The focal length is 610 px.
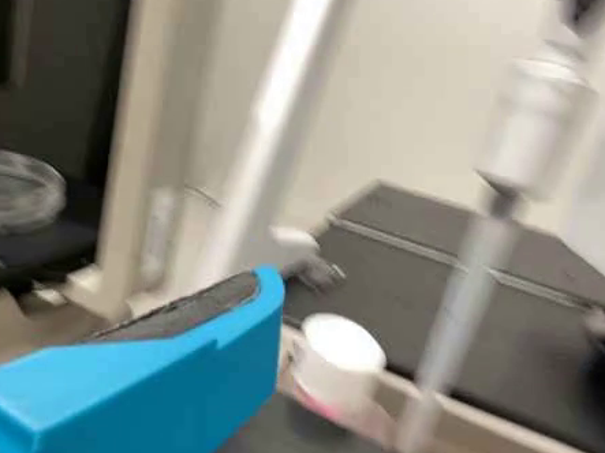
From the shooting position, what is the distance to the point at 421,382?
348 millimetres

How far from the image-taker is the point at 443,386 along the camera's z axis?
1.218 ft

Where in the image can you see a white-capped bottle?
(339,362)

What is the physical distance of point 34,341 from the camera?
399mm

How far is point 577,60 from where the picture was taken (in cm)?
29.1

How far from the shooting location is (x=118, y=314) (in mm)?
352

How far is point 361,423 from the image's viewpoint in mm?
311
